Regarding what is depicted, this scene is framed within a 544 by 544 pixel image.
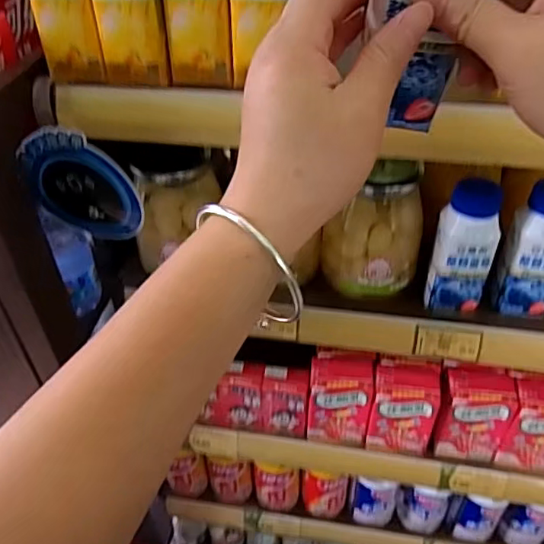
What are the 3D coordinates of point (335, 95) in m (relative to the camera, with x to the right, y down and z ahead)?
(0.026, -0.072, 0.224)

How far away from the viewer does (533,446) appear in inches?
22.76

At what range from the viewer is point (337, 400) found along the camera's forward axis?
586 mm

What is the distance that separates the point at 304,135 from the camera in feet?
0.73

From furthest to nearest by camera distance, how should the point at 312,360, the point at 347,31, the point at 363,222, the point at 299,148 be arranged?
the point at 312,360, the point at 363,222, the point at 347,31, the point at 299,148

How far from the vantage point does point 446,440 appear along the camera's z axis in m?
0.60

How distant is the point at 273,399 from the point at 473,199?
0.30 metres

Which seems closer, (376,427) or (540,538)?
(376,427)

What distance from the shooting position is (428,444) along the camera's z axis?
2.005ft

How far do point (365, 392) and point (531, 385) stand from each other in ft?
0.56

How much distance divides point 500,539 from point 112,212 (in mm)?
668

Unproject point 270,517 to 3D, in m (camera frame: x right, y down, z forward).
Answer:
(-0.003, 0.351, 0.781)

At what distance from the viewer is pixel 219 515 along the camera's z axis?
2.618ft

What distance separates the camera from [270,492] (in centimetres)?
75.5

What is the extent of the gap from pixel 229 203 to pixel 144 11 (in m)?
0.23

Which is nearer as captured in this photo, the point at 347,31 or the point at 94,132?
the point at 347,31

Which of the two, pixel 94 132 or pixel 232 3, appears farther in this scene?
pixel 94 132

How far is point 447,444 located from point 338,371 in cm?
15.4

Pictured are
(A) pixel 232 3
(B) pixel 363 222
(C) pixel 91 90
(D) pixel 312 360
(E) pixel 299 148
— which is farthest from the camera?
(D) pixel 312 360

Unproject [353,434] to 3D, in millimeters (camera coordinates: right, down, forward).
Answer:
(92, 184, 618)

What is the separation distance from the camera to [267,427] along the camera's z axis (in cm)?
63.9

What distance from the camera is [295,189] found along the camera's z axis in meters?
0.23

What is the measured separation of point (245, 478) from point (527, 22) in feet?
2.20
